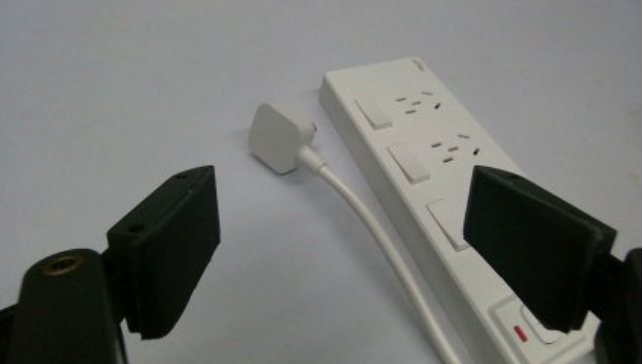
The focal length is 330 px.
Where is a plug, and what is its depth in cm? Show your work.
Pixel: (279, 137)
Opposite edges: (255, 117), (320, 168)
Apparent size = sqrt((320 - 255)^2 + (168 - 117)^2) = 83 px
Real size ≈ 5.2 cm
Depth = focal length * real size / apparent size = 330 * 5.2 / 83 = 20.7 cm
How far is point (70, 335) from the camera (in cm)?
4.9
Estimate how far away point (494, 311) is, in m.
0.151
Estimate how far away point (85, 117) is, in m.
0.219
